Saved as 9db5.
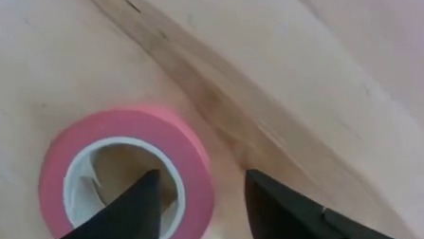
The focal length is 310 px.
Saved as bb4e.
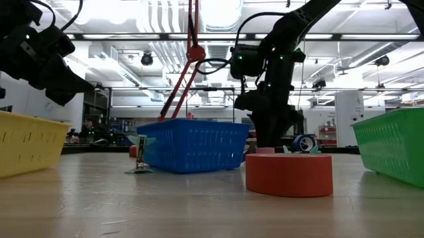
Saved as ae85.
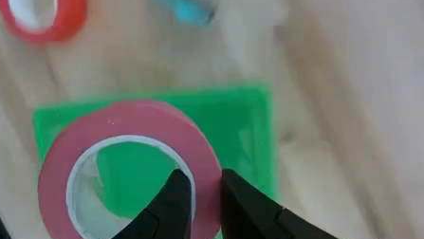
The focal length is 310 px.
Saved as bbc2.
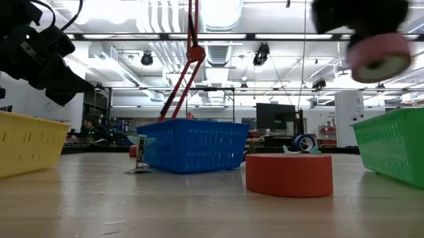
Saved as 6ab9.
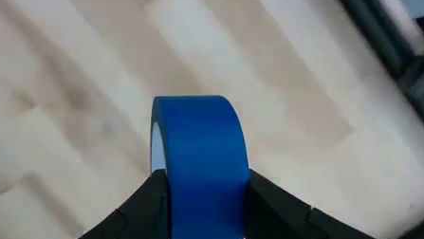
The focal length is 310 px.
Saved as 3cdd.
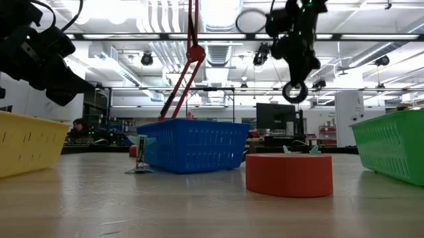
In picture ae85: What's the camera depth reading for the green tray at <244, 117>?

roughly 0.173 m

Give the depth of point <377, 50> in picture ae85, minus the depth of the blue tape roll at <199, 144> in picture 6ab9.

0.111 m

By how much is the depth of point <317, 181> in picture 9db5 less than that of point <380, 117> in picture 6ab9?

0.191 m

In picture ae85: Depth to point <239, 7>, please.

roughly 0.212 m

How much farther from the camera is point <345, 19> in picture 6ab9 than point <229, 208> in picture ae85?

0.210 m

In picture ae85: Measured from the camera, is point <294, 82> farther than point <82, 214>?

yes

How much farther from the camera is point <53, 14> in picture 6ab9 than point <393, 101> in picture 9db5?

0.138 m

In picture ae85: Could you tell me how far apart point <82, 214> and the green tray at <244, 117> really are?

roughly 0.101 m

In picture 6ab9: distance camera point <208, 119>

roughly 0.107 m

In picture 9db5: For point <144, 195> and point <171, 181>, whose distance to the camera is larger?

point <171, 181>

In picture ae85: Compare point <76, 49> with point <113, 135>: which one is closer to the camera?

point <113, 135>

